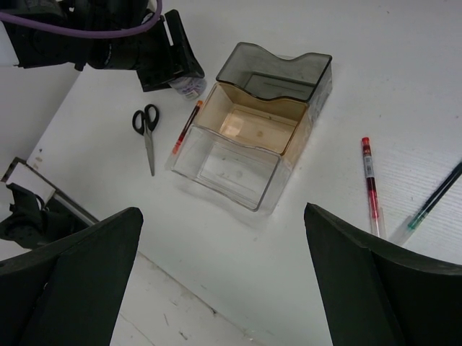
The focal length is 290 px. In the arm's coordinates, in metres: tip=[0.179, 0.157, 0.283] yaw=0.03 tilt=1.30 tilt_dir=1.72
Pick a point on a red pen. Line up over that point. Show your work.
Red pen: pixel (376, 213)
Spot straight below the gripper: (311, 261)
Error right in the image ≈ 0.088 m
Error up in the image ≈ 0.053 m
Image right, in the arm's axes = (cos(yaw), sin(yaw)) = (cos(0.03), sin(0.03)) = (1.000, 0.030)
Image up, in the arm's axes = (-sin(yaw), cos(yaw)) = (-0.030, 1.000)
Move = error right · image right + error up · image up = 0.088 · (1.000, 0.030) + 0.053 · (-0.030, 1.000) = (0.086, 0.056) m
New position = tip + move = (0.179, 0.157) + (0.086, 0.056) = (0.265, 0.213) m
Length of the move = √(0.086² + 0.056²) = 0.103 m
Lined up before moving (within 0.02 m)? 0.103 ≥ 0.02, so no
